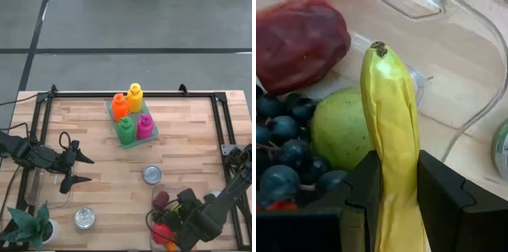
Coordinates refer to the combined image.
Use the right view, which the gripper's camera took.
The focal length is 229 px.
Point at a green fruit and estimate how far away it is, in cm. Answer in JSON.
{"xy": [341, 133], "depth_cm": 14.1}
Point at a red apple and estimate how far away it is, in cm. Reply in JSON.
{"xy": [294, 42], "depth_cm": 14.9}
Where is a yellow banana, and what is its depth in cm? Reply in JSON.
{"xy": [392, 105], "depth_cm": 8.8}
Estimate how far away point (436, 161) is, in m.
0.091
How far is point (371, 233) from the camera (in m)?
0.070
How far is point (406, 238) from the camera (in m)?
0.094
